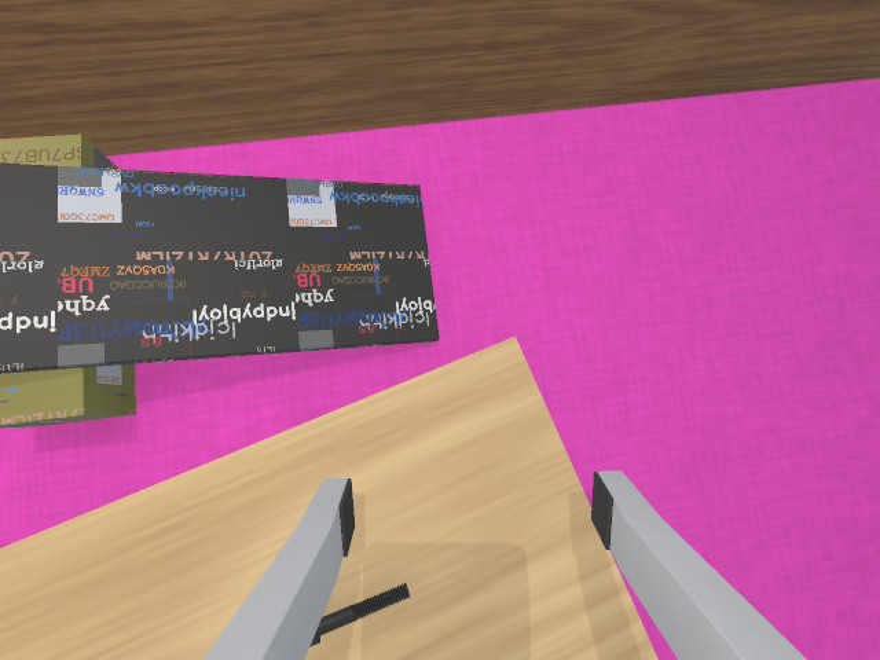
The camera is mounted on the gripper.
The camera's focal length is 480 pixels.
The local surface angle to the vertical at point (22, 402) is 90°.
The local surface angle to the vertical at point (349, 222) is 75°.
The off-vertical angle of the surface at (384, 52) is 0°.
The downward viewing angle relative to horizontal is 79°.
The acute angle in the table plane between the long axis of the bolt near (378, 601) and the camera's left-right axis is 20°.
